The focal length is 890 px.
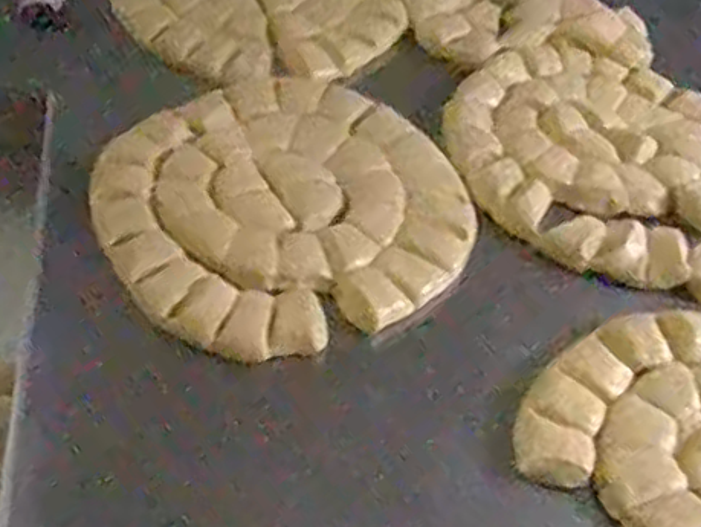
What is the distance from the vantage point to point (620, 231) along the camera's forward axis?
2.399 feet

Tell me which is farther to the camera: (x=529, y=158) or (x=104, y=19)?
(x=104, y=19)

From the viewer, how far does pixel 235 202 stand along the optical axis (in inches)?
28.49

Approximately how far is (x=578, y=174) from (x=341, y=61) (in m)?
0.255

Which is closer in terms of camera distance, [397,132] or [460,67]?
[397,132]

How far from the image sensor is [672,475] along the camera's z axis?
59.6 centimetres

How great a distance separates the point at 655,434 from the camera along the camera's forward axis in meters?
0.618

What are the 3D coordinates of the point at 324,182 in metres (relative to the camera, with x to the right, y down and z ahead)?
(-0.022, -0.067, 0.753)

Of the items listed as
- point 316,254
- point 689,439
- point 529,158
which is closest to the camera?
point 689,439

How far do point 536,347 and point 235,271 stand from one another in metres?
0.233

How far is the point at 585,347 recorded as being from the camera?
66.6 centimetres

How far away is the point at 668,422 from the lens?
62.5 cm

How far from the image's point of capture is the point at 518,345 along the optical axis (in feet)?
2.205

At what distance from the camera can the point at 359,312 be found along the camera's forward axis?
0.683 metres

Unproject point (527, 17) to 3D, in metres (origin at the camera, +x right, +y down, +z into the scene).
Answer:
(0.173, -0.241, 0.911)

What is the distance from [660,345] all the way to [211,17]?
0.525m

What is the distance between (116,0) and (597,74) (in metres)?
0.483

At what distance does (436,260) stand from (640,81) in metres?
0.312

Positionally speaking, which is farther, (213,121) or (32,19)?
(32,19)

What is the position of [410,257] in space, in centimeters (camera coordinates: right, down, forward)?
(4.6, -0.4, 70.9)

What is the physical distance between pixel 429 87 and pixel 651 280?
294mm

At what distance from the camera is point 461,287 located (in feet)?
2.298

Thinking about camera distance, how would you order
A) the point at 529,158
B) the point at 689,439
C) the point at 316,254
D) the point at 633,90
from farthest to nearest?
the point at 633,90 → the point at 529,158 → the point at 316,254 → the point at 689,439
